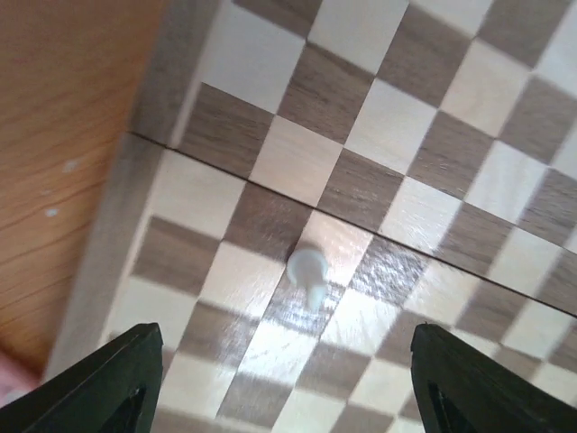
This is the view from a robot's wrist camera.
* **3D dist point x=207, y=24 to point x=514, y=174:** 14.4 cm
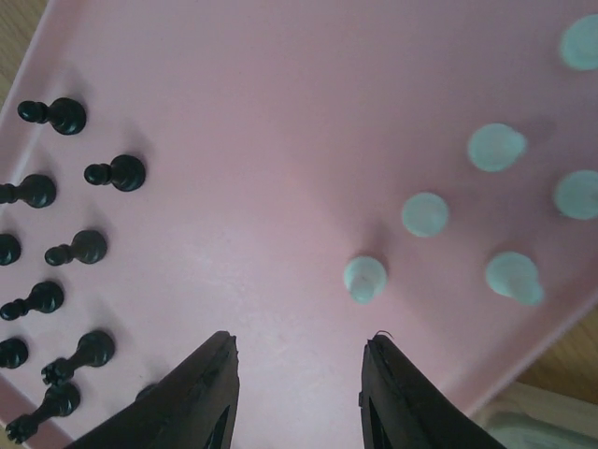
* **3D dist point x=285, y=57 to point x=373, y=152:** 4.8 cm
